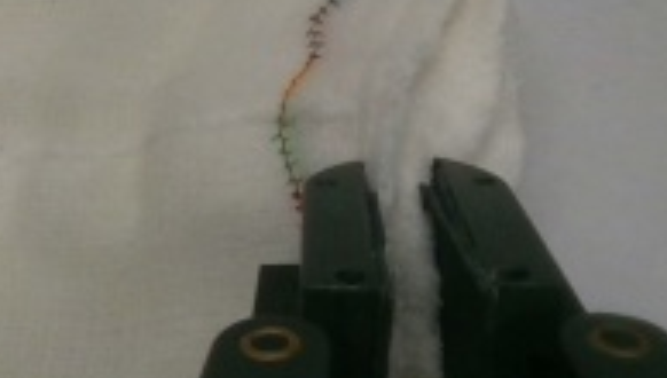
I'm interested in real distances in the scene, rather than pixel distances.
the point at 524,245 to the point at 342,369 dist: 23 millimetres
the point at 1,139 to the point at 297,314 dist: 74 millimetres
the point at 452,80 to the point at 510,204 dist: 24 millimetres
